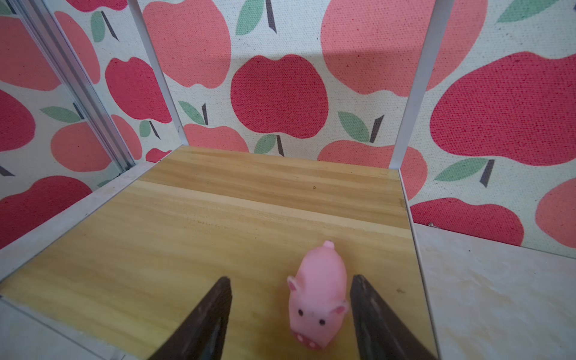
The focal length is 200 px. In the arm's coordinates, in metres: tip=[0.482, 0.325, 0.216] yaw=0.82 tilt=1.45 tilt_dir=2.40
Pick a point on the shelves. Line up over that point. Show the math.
Shelves: at (218, 233)
Where the gripper would land: (291, 303)
Gap right in the picture ≈ -0.064 m
Gap up in the picture ≈ 0.064 m
Picture right, in the arm's axes = (cos(yaw), sin(yaw)) = (cos(0.82), sin(0.82)) = (0.682, 0.731)
Picture up, in the arm's axes = (-sin(yaw), cos(yaw)) = (-0.731, 0.682)
Move = gap right * picture right + gap up * picture up = -0.064 * (0.682, 0.731) + 0.064 * (-0.731, 0.682) = (-0.090, -0.003) m
New position = tip + move = (0.482, 0.325) + (-0.090, -0.003) = (0.392, 0.322) m
Length of the move = sqrt((-0.090)^2 + (-0.003)^2) = 0.090 m
Already lined up (within 0.02 m)? 0.090 >= 0.02, so no
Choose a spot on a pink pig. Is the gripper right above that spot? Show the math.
Pink pig: at (318, 296)
Where the gripper would land: (291, 303)
Gap right in the picture ≈ 0.014 m
Gap up in the picture ≈ 0.002 m
Picture right, in the arm's axes = (cos(yaw), sin(yaw)) = (cos(0.82), sin(0.82)) = (0.682, 0.731)
Picture up, in the arm's axes = (-sin(yaw), cos(yaw)) = (-0.731, 0.682)
Move = gap right * picture right + gap up * picture up = 0.014 * (0.682, 0.731) + 0.002 * (-0.731, 0.682) = (0.008, 0.012) m
New position = tip + move = (0.482, 0.325) + (0.008, 0.012) = (0.490, 0.337) m
Length of the move = sqrt(0.008^2 + 0.012^2) = 0.014 m
Lined up (within 0.02 m)? 0.014 < 0.02, so yes
